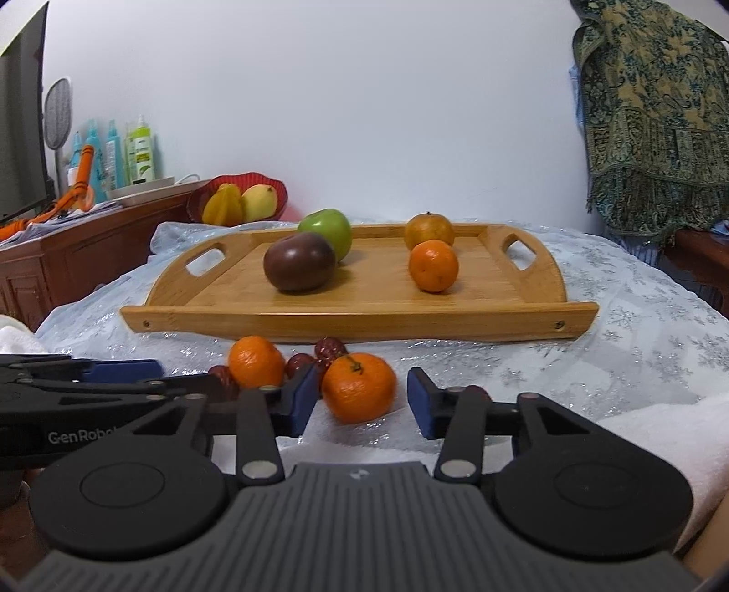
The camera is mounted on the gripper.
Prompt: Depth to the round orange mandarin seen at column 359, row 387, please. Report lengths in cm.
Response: That's 13.3cm.

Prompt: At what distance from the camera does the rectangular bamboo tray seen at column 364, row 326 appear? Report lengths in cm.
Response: 22.3cm.

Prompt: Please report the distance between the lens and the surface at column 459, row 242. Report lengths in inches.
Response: Looks like 16.4in.

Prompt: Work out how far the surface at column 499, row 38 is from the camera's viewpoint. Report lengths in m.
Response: Depth: 0.576m.

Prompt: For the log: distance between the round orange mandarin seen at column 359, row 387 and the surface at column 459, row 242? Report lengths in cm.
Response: That's roughly 32.7cm.

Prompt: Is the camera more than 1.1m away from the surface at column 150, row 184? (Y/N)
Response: N

